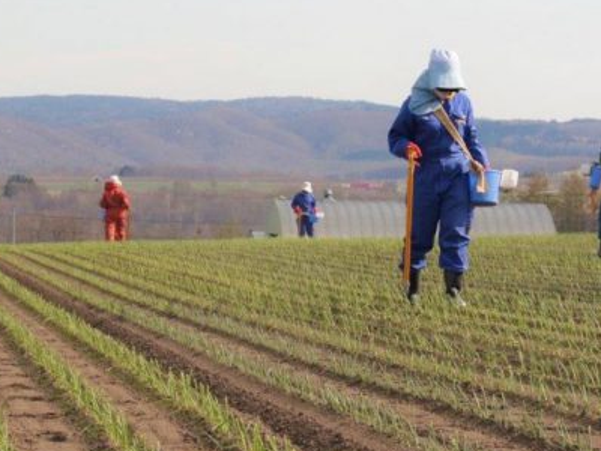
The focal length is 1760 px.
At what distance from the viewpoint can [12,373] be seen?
33.6ft

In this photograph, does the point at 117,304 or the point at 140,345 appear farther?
the point at 117,304

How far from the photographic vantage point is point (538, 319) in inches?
481

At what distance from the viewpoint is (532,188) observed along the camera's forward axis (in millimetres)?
76431

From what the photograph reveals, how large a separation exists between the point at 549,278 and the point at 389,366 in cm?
670

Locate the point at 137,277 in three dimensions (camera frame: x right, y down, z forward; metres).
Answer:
(-1.76, 0.56, 19.12)

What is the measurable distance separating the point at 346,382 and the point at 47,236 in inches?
2546

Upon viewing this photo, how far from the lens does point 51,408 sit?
8.75 m

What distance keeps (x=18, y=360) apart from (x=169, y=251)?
1324 centimetres

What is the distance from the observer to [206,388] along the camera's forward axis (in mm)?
9347

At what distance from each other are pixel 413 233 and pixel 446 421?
600 cm

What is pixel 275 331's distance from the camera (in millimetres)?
12294

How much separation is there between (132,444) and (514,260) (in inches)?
498

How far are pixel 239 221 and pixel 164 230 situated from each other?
3.42m

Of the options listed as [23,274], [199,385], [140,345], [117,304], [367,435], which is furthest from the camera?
[23,274]

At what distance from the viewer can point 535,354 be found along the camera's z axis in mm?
10191

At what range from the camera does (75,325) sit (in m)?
13.1

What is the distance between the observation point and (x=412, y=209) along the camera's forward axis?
45.3 feet

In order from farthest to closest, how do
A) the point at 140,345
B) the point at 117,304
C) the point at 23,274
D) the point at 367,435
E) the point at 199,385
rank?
the point at 23,274, the point at 117,304, the point at 140,345, the point at 199,385, the point at 367,435

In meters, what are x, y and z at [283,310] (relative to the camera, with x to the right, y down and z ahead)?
(-0.14, 0.67, 13.90)

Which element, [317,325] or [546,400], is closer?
[546,400]

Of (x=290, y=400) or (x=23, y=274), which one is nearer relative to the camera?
(x=290, y=400)

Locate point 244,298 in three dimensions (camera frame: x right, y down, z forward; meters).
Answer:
(-0.49, 0.63, 15.37)
